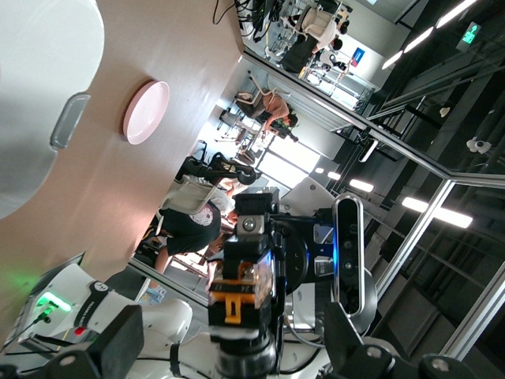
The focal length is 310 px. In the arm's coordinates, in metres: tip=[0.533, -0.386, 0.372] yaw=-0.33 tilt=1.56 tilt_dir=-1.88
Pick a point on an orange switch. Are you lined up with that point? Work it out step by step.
Orange switch: at (241, 298)
Going straight down, the gripper lands at: (235, 308)
Offset right in the picture ~ 0.005 m
Offset up in the picture ~ -0.005 m (as if seen from straight overhead; perspective puts the point's pixel above the landing spot)
Picture right, in the arm's axes = (cos(yaw), sin(yaw)) = (cos(-0.33), sin(-0.33)) = (0.946, -0.324)
Picture up, in the arm's axes = (-sin(yaw), cos(yaw)) = (0.324, 0.946)
Move = offset right * picture right + offset up * picture up = 0.005 * (0.946, -0.324) + (-0.005) * (0.324, 0.946) = (0.003, -0.006) m
Target = tip + move = (0.533, -0.386) + (0.003, -0.006) = (0.536, -0.392) m
Length of the move = sqrt(0.003**2 + (-0.006)**2) = 0.007 m
Lined up (within 0.02 m)? 0.007 < 0.02, so yes
